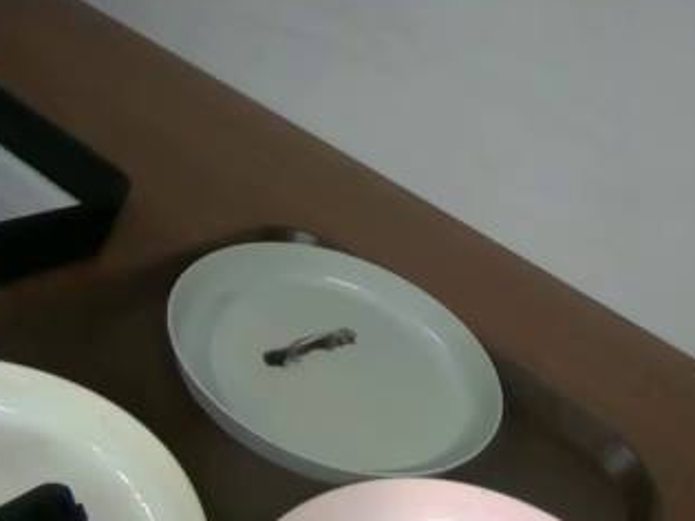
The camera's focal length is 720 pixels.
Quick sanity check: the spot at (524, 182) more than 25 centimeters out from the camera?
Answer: Yes
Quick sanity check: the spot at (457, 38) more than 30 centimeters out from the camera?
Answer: Yes
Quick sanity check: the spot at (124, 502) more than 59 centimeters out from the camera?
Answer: No
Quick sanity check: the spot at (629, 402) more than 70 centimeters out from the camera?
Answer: No
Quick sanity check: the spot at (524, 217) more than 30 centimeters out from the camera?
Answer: Yes
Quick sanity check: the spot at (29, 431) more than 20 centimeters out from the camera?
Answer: Yes
